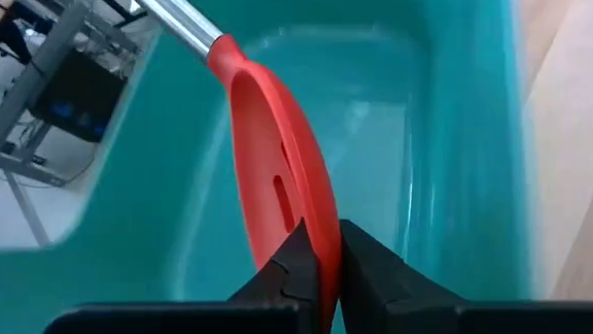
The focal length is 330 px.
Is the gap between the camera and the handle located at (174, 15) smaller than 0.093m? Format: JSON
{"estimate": false}
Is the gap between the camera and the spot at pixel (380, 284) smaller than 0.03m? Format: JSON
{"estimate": false}
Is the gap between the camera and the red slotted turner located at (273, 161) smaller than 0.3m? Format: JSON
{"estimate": true}
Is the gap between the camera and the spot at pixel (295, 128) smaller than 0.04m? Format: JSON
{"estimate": false}
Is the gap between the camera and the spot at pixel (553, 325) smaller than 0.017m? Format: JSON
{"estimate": false}
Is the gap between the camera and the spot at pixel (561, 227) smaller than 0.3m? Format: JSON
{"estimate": true}
